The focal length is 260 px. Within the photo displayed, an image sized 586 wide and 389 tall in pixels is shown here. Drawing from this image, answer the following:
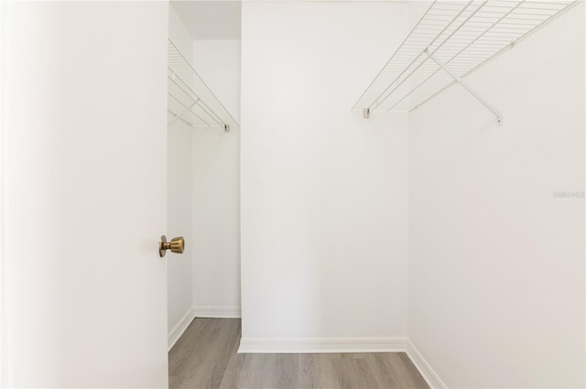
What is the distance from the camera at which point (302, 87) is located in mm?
1892

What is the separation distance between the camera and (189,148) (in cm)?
233

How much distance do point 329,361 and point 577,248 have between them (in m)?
1.51

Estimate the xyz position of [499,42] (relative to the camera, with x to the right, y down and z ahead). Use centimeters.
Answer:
(84, -62, 107)

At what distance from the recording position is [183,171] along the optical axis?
221 cm

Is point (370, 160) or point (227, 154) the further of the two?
point (227, 154)

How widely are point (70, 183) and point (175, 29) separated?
2178 mm

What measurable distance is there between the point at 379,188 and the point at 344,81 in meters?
0.81

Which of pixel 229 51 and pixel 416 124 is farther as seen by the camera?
pixel 229 51

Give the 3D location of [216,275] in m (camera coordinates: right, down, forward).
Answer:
(-0.71, 0.75, 2.44)

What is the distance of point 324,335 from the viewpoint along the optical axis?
190 centimetres

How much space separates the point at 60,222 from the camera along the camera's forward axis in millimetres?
399

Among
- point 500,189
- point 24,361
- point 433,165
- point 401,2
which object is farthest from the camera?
point 401,2

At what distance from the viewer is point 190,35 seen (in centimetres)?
235

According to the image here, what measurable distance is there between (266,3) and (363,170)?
4.53 ft

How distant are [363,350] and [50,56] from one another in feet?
7.17

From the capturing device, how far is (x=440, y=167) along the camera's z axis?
1501 millimetres

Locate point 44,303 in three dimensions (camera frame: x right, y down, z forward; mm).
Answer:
(-348, 153, 369)

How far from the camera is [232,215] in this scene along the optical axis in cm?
244

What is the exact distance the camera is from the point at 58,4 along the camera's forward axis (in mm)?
397

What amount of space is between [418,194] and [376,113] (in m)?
0.64

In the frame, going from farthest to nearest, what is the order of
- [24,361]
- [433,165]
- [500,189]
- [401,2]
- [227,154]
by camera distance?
[227,154], [401,2], [433,165], [500,189], [24,361]

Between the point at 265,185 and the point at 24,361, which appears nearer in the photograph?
the point at 24,361
